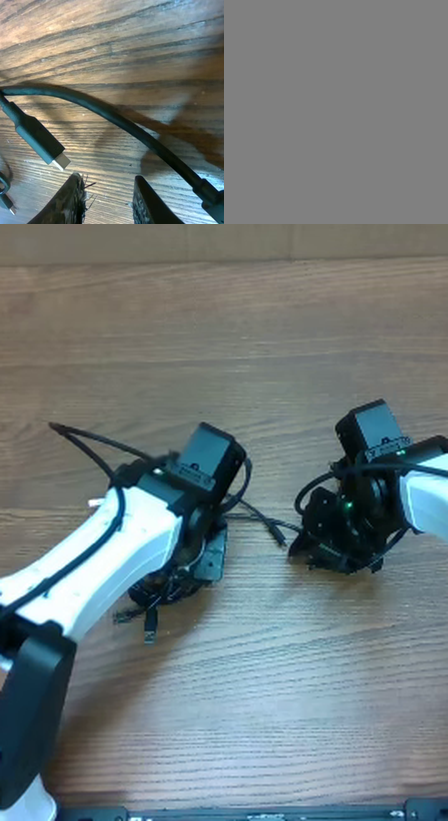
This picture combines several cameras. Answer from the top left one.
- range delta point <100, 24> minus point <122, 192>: -5.1 cm
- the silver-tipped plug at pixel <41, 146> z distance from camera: 8.8 cm
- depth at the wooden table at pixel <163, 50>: 6.2 cm
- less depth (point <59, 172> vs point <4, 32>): point <4, 32>
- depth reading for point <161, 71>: 6.6 cm
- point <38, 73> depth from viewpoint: 9.3 cm
